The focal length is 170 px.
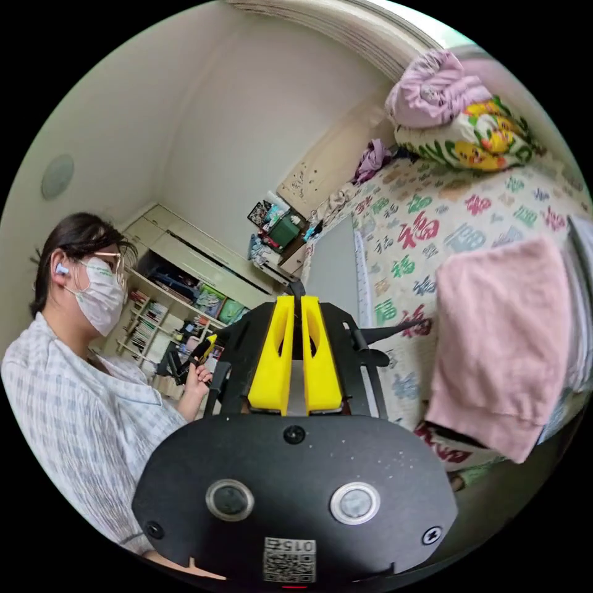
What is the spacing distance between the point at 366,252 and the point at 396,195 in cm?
60.4

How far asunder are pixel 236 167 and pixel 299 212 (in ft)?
4.127

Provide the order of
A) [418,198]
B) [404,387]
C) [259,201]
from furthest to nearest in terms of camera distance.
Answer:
[259,201] > [418,198] > [404,387]

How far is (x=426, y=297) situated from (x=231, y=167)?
3030mm

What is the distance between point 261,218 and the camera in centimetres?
277.2

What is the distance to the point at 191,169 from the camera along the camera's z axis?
6.843ft

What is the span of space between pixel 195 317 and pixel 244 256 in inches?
62.57

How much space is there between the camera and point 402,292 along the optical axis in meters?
0.742

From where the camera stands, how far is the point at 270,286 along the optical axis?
3.803m

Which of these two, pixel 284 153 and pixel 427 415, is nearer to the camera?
pixel 427 415

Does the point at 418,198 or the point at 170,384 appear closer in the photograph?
the point at 418,198

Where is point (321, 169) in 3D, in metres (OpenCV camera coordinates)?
(0.311, -1.854, 2.008)

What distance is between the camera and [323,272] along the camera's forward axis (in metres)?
1.498

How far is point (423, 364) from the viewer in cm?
51.3

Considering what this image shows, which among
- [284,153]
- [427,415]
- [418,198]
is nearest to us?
[427,415]

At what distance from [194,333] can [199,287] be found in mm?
892

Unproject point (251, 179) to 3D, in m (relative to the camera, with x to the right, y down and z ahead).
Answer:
(-0.749, -1.945, 2.299)

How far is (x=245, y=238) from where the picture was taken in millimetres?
3202

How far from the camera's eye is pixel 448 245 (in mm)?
606

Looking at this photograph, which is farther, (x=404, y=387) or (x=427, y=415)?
(x=404, y=387)

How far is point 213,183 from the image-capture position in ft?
7.627

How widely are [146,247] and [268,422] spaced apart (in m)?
3.729

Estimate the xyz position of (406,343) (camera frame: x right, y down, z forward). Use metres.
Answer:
(0.431, 0.163, 0.610)
